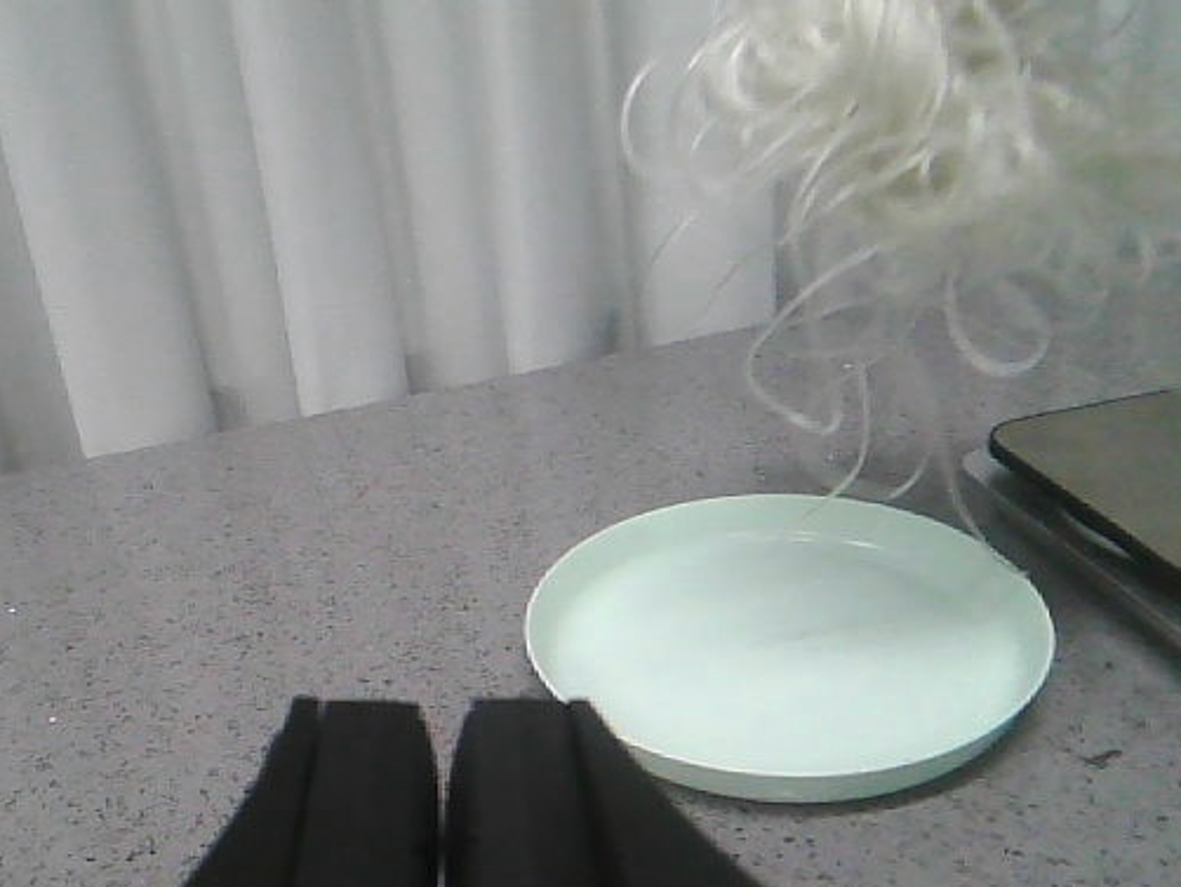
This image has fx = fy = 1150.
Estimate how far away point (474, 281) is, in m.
0.738
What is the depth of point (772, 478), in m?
0.563
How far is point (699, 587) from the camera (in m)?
0.480
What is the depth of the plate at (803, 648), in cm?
39.1
